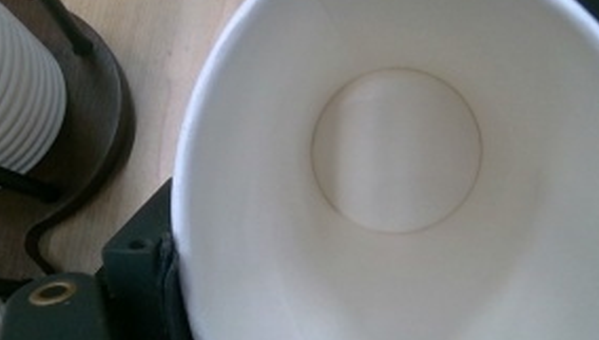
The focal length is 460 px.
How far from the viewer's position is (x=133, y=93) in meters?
0.211

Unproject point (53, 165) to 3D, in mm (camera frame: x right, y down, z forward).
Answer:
(-98, -1, 190)

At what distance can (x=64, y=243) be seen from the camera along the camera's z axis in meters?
0.193

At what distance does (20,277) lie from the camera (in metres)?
0.178

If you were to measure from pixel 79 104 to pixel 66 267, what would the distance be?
0.067 meters

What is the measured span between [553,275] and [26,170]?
0.617 ft

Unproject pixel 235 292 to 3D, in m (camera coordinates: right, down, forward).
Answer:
(-0.010, 0.020, 0.075)

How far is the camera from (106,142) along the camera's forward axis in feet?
0.637

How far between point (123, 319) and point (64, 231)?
146 millimetres

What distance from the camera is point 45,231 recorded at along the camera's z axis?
0.627 ft

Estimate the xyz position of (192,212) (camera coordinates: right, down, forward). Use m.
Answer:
(-0.015, 0.006, 0.068)

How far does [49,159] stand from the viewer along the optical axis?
7.52 inches

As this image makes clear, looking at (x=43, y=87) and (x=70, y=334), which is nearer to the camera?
(x=70, y=334)

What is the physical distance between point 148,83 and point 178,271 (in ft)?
0.530

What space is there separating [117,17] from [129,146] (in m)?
0.064

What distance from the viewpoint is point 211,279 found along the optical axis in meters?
0.071

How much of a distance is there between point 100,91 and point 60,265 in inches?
2.87

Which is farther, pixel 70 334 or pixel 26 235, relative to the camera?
pixel 26 235

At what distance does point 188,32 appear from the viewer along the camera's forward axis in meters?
0.220

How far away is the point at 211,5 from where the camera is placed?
223 mm

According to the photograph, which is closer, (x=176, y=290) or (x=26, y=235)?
(x=176, y=290)
